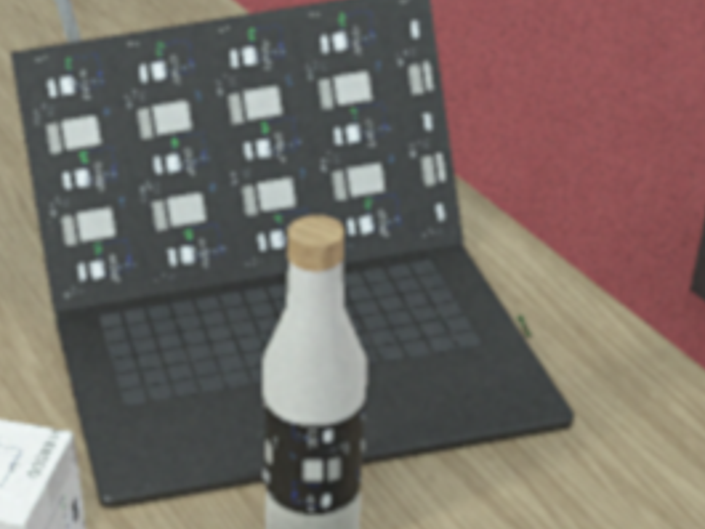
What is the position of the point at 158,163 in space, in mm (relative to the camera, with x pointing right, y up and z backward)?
(-149, 80, -1161)

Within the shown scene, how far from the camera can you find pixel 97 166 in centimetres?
114.8

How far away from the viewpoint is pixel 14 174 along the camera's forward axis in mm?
1329

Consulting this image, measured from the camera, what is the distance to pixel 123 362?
1.09 metres

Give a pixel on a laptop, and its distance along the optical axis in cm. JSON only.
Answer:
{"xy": [203, 237], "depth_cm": 117.0}

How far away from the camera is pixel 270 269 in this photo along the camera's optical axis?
3.883ft

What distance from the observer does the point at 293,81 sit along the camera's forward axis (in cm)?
118.8

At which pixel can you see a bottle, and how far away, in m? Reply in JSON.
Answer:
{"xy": [315, 405], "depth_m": 0.874}

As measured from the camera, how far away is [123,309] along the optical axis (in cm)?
114.4

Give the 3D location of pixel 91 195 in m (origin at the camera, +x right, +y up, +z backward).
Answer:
(-0.199, 0.055, -1.147)

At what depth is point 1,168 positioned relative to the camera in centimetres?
133.7

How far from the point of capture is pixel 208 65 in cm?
117.1
